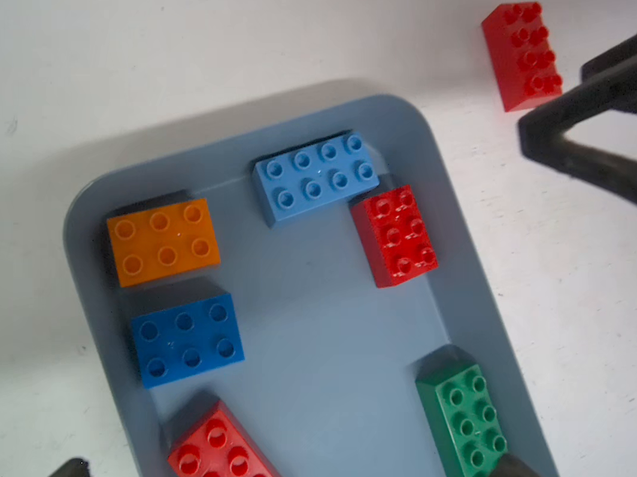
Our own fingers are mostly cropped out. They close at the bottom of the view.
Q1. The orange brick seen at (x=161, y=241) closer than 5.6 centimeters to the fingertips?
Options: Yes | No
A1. No

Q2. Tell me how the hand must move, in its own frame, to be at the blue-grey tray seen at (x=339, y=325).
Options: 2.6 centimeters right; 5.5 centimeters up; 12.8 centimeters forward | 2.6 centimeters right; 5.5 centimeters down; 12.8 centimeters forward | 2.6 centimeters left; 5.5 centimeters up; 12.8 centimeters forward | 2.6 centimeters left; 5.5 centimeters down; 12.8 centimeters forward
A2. 2.6 centimeters right; 5.5 centimeters down; 12.8 centimeters forward

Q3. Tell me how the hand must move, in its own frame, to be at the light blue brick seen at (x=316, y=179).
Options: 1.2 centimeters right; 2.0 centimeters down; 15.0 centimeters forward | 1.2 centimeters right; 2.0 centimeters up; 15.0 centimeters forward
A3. 1.2 centimeters right; 2.0 centimeters up; 15.0 centimeters forward

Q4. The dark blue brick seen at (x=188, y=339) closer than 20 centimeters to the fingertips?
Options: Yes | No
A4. Yes

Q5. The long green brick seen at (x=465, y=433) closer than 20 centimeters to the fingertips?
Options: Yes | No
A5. Yes

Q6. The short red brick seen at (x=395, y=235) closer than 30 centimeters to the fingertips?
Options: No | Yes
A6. Yes

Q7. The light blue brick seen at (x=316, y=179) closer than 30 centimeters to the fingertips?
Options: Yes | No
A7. Yes

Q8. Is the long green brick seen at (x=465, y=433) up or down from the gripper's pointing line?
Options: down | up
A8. down

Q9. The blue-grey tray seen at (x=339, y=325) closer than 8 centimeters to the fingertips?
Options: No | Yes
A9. No

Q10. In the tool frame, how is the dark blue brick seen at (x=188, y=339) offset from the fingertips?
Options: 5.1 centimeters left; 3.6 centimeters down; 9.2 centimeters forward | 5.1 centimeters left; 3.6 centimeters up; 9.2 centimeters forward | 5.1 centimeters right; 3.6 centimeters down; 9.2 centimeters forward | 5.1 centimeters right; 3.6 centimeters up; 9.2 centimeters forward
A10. 5.1 centimeters left; 3.6 centimeters down; 9.2 centimeters forward

